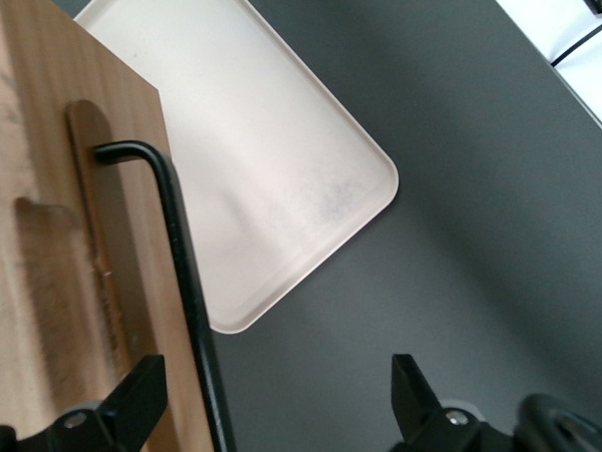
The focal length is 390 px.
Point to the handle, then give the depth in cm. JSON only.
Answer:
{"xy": [189, 289], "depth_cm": 16.3}

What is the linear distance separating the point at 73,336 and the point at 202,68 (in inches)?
14.03

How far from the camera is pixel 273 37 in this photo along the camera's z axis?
0.414 metres

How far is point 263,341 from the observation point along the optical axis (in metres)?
0.431

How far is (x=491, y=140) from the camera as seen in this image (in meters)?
0.403

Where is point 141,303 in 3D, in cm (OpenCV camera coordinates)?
(-7.5, 3.6, 17.8)

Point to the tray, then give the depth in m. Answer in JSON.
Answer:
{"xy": [264, 160], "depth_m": 0.421}

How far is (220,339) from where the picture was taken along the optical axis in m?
0.434

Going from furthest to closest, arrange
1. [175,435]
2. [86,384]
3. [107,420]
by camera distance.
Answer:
1. [175,435]
2. [86,384]
3. [107,420]

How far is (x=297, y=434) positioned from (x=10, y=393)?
1.219ft

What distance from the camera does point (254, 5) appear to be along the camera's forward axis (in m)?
0.414

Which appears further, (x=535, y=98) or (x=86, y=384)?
(x=535, y=98)

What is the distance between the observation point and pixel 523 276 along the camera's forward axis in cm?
40.8

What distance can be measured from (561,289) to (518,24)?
28.4 cm

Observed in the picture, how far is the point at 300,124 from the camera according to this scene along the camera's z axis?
41.6 cm

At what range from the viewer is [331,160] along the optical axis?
416 millimetres

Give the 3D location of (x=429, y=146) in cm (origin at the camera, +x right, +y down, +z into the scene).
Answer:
(13.6, -8.5, 40.8)

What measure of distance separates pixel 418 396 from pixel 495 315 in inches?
13.99

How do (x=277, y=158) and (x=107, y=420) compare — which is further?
(x=277, y=158)
